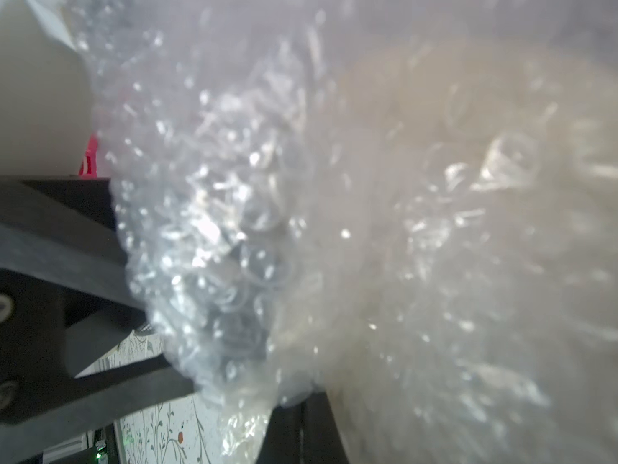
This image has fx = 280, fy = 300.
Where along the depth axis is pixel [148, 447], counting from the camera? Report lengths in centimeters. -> Estimated at 27.8 centimeters.
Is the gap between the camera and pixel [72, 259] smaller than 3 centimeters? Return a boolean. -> False
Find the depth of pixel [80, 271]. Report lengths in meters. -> 0.066 meters or so.
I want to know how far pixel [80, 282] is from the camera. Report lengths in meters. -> Somewhere near 0.067 meters.
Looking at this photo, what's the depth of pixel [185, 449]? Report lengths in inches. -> 8.4 inches.
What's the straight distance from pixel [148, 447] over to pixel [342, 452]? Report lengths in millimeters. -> Roughly 313 millimeters in a straight line.
